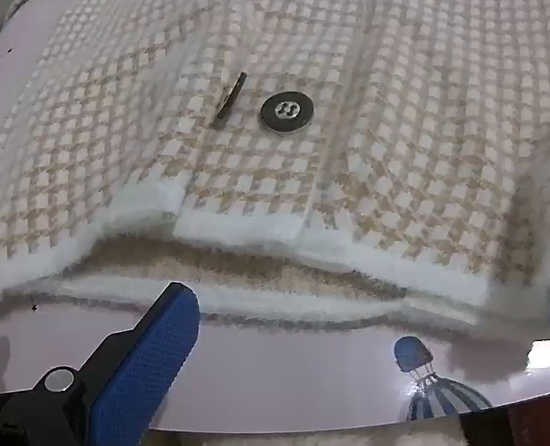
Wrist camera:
**Question:** Tell me the distance between pixel column 121, row 113 and pixel column 205, row 293. Report lengths in inches.
**Answer:** 4.8in

**Question:** Depth check: which is nearer the camera, pixel column 279, row 43 or pixel column 205, row 293?
**Answer:** Pixel column 205, row 293

**Question:** How far away does pixel column 452, row 343 sit from the point where this was shot? Report lengths in inches.
**Answer:** 6.3in

**Question:** Quick sanity check: pixel column 120, row 306 more than 10in out from the camera?
**Answer:** No

**Question:** Between pixel column 108, row 102 and pixel column 98, row 340, which is further from where the shot was taken?
**Answer:** Pixel column 108, row 102

**Question:** Determine whether pixel column 121, row 113 is positioned at a distance of less than 6in from the camera.
**Answer:** No

